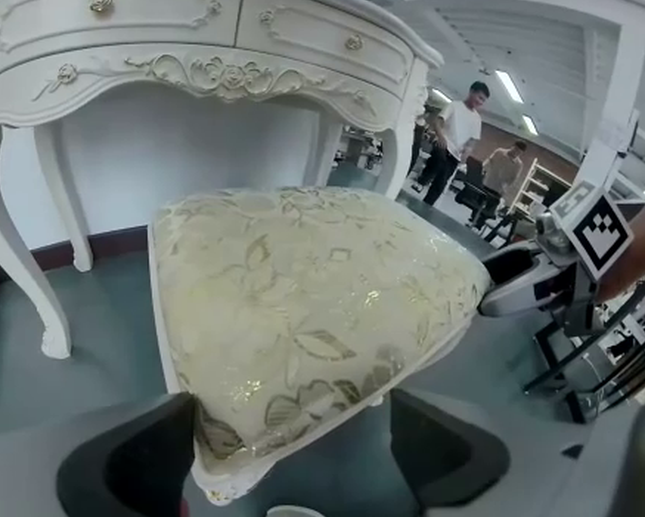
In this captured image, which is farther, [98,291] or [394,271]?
[98,291]

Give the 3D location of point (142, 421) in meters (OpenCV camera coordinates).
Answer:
(-0.059, 0.053, 0.047)

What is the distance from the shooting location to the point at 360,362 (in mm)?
113

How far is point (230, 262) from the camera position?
130mm

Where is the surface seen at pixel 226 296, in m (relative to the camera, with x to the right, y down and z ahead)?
(-0.052, 0.020, 0.113)

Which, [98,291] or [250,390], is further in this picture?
[98,291]

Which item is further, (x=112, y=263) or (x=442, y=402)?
(x=112, y=263)

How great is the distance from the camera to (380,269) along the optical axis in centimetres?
16.5

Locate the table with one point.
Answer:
(197, 43)

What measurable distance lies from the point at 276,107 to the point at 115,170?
22.97 inches

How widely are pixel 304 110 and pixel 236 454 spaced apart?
3.200ft

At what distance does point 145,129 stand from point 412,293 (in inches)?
32.31

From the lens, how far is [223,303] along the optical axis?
0.360 ft

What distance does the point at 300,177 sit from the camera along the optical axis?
3.151 ft

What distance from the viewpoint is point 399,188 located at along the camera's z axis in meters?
0.642

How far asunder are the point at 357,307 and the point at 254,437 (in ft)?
0.297

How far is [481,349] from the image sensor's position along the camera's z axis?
79.4 centimetres

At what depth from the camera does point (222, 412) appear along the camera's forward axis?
0.077 metres
